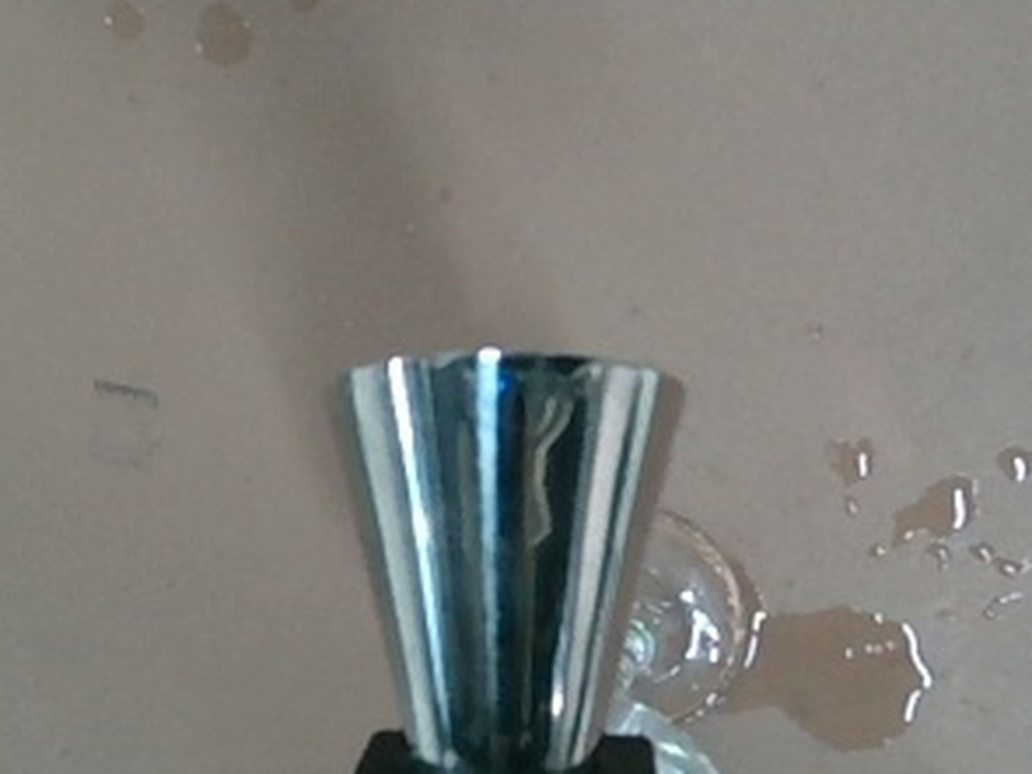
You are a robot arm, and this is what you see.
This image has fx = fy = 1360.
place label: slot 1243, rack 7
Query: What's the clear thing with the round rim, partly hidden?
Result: It looks like a piece of clear glassware with a round base.
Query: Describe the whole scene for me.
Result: A shiny tapered metal cup is in front of a plain grey-brown surface, with a black part at its narrow end. Clear glassware with a round base is partly hidden behind it on the right. Liquid has spilled on the surface to the right, and there are a few drops at the top left.
Query: Is the brownish pool located at (844, 677)'s width bigger than 0.1 meters? Write 1 for yes and 0 for no.
Result: 0
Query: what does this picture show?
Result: A polished metal cone-shaped cup over a greyish-brown surface with spilled liquid and some clear glassware.
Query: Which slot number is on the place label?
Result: The label says slot 1243.
